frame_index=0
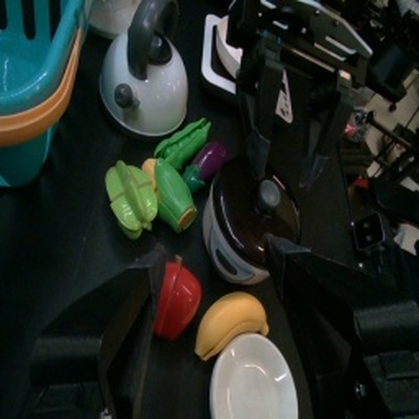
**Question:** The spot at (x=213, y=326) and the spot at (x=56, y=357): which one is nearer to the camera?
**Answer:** The spot at (x=56, y=357)

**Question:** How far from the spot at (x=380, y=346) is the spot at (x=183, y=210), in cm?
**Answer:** 23.6 centimeters

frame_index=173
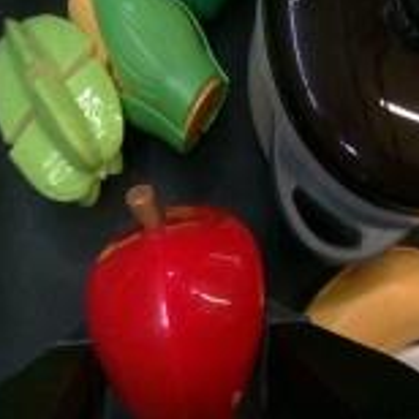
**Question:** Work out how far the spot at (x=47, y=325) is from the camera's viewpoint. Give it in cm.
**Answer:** 19.9 centimeters

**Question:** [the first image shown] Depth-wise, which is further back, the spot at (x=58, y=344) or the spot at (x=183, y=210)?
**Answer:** The spot at (x=183, y=210)

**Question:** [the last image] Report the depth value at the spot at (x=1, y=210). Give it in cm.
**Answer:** 20.3 centimeters

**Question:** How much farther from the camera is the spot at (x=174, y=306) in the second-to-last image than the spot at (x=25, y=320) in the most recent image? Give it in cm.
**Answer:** 3.8 centimeters

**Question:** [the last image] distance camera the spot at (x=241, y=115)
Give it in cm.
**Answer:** 22.3 centimeters

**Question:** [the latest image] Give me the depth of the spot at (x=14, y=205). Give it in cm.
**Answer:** 20.4 centimeters

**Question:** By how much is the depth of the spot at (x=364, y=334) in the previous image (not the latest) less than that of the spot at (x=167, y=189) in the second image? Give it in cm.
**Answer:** 14.3 centimeters

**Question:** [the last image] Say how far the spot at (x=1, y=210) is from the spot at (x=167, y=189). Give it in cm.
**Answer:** 8.3 centimeters

